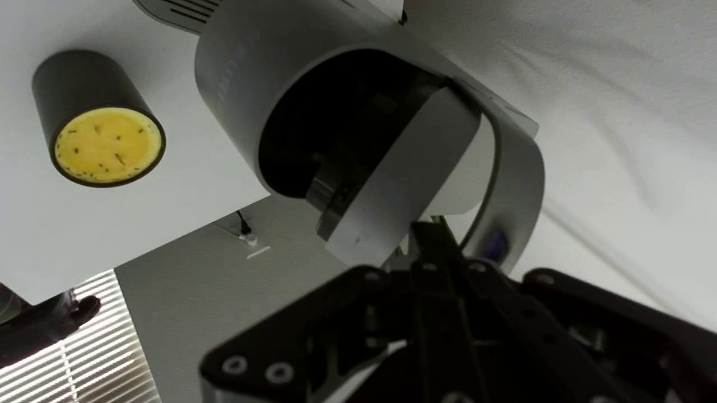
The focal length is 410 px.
The camera depth at the surface at x=402, y=273 is 13.3 cm.
In this image, the depth of the surface at x=251, y=43 is roughly 22.6 cm.
Along the camera's viewing axis, the surface at x=49, y=231 is 50.6 cm out.
The distance separating the surface at x=251, y=43 and the surface at x=640, y=197 is roughly 62.2 cm.
In this image, the depth of the surface at x=80, y=319 is roughly 99.9 cm.
From the viewpoint of this photo, the surface at x=181, y=293 is 105.5 cm away.
